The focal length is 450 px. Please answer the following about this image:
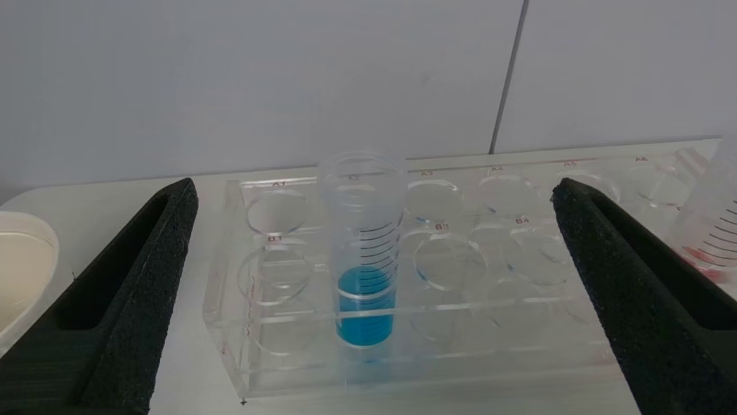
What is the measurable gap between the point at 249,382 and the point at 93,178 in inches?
8.41

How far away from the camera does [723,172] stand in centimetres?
17.5

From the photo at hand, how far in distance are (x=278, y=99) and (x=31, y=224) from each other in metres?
0.164

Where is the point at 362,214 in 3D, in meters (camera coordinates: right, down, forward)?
(-0.002, 0.002, 0.157)

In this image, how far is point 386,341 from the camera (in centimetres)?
24.1

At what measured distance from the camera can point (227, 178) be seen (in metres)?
0.344

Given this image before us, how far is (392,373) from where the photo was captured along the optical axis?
24.0cm

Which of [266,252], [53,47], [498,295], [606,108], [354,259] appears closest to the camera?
[354,259]

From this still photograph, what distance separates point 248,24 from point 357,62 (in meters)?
0.071

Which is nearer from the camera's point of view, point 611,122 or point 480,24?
point 480,24

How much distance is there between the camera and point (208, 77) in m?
0.287

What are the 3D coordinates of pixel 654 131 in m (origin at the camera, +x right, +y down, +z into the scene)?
(0.225, -0.060, 0.371)

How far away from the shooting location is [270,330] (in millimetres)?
241

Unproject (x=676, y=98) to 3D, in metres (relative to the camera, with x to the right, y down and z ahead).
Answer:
(0.229, -0.081, 0.350)

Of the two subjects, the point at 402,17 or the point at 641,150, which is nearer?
the point at 402,17

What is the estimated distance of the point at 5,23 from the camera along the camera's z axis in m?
0.245

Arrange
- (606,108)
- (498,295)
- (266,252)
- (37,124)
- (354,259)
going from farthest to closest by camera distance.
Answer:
(606,108) → (37,124) → (498,295) → (266,252) → (354,259)

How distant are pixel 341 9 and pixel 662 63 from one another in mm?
228

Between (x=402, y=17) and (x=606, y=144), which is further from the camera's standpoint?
(x=606, y=144)

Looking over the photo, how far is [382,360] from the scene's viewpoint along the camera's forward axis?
0.240 metres

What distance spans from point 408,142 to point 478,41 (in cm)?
8.7

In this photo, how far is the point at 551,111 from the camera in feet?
1.117
